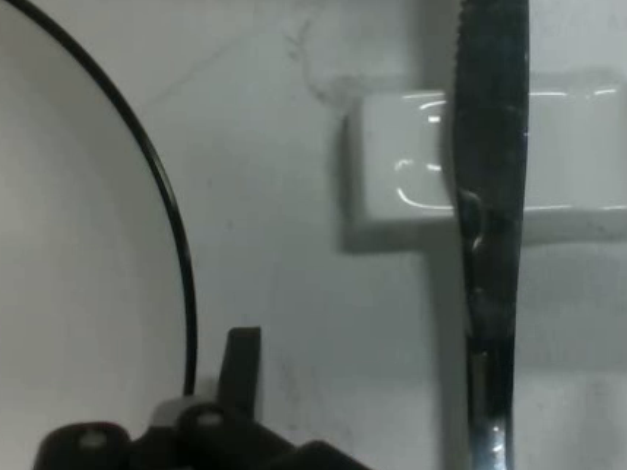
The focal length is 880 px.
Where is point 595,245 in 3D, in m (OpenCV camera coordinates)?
(0.067, 0.003, 0.213)

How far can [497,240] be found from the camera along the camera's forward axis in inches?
7.82

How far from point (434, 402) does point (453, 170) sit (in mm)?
55

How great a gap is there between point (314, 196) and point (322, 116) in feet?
0.065

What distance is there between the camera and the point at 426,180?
7.75 inches

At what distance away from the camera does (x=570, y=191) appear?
7.83 inches

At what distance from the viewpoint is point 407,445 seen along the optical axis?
8.16 inches

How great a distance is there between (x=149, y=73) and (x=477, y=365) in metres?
0.104

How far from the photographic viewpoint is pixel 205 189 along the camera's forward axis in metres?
0.211

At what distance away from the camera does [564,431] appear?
20.8 cm

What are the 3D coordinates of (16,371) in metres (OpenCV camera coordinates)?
(-0.067, 0.031, 0.203)

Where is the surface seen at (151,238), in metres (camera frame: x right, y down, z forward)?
(-0.036, 0.001, 0.199)

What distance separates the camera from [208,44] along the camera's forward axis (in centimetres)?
21.5

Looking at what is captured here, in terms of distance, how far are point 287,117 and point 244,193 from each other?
2.1 cm

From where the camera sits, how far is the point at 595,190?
0.199 m

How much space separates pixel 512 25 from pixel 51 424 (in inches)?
5.44

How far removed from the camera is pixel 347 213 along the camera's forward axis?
0.694ft

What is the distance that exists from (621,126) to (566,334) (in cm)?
5.0
